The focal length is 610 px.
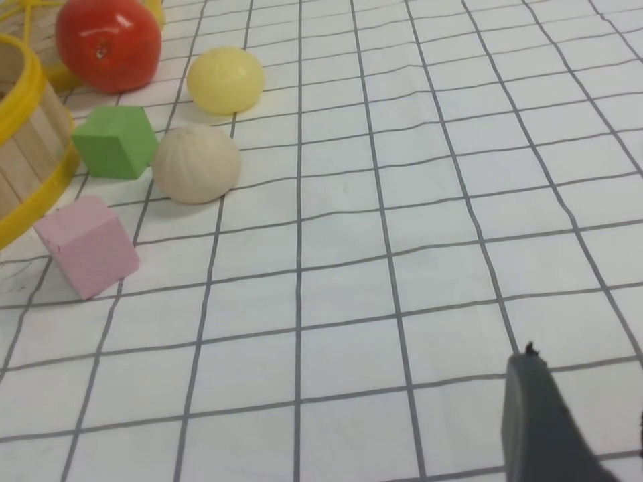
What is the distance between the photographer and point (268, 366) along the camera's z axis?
277mm

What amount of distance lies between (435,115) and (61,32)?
287 mm

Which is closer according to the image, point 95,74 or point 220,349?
point 220,349

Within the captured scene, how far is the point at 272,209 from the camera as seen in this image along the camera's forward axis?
0.36 m

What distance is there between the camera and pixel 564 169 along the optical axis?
1.119 feet

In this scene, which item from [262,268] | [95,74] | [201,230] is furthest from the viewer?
[95,74]

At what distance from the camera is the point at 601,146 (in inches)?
13.77

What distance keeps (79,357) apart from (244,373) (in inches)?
3.37

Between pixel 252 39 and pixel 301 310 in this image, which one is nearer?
pixel 301 310

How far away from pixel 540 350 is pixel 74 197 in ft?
1.00

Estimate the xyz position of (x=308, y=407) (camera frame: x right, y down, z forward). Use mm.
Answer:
(-5, 71, 257)

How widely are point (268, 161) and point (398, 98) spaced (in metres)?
0.11

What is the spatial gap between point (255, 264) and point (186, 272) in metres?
0.04

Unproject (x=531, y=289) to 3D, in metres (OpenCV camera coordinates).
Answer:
(0.099, 0.023, 0.281)

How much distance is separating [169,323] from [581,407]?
194 millimetres

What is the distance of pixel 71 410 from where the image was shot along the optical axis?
10.99 inches

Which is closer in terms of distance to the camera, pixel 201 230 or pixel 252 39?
pixel 201 230

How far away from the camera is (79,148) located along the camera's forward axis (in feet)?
1.33

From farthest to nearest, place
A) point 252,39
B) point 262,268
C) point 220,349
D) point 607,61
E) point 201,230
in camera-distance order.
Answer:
point 252,39 → point 607,61 → point 201,230 → point 262,268 → point 220,349

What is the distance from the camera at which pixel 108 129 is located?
1.291 feet

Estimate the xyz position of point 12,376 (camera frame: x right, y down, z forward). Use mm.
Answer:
(-148, 65, 301)

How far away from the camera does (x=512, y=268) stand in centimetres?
29.3

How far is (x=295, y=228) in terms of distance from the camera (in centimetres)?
34.4
